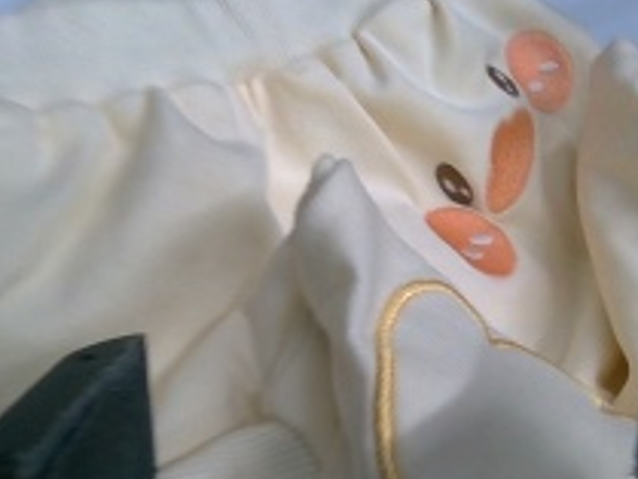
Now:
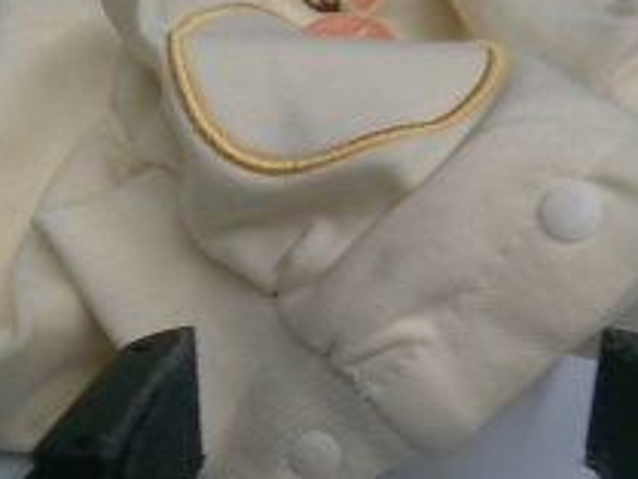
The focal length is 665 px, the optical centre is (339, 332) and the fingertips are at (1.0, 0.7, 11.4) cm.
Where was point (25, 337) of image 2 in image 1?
out of view
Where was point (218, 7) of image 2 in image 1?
[419, 282]
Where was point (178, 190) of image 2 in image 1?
out of view
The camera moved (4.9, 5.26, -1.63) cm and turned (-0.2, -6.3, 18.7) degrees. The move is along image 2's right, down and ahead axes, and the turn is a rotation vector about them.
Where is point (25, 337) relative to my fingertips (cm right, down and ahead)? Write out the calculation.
In image 1: out of view, so can't triangulate
Depth by eye ≈ 12.2 cm
Right of the camera = (x − centre x) × depth / focal length = (25 − 339) × 12.2 / 665 = -5.8 cm
Down from the camera = (y − centre y) × depth / focal length = (337 − 332) × 12.2 / 665 = 0.1 cm
From the fingertips = (right, down, depth) − fingertips = (-5.8, 0.1, 12.2) − (1.0, 0.7, 11.4) = (-6.8, -0.6, 0.8) cm
If I closed now, would that point be between the fingertips? no
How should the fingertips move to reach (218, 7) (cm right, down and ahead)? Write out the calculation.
In image 1: (419, 282)
Lens distortion: small
Without the rotation = (419, 282) rotated by (0.2, 6.3, -18.7) degrees = (472, 243)
Disparity in x = 472 − 218 = 254 px
Pixels from centre = 472 − 339 = 133 px
Depth = (focal length × move right − pixels from centre × move ahead) / disparity = (665 × 4.9 − 133 × (-1.63)) / 254 = (3258.5 − (-216.79)) / 254 = 3475.29 / 254 = 13.7 cm
Right of the camera = (x − centre x) × depth / focal length = (218 − 339) × 13.7 / 665 = -2.5 cm
Down from the camera = (y − centre y) × depth / focal length = (7 − 332) × 13.7 / 665 = -6.7 cm
From the fingertips = (right, down, depth) − fingertips = (-2.5, -6.7, 13.7) − (1.0, 0.7, 11.4) = (-3.5, -7.4, 2.3) cm
If I closed now, would that point be between the fingertips? no
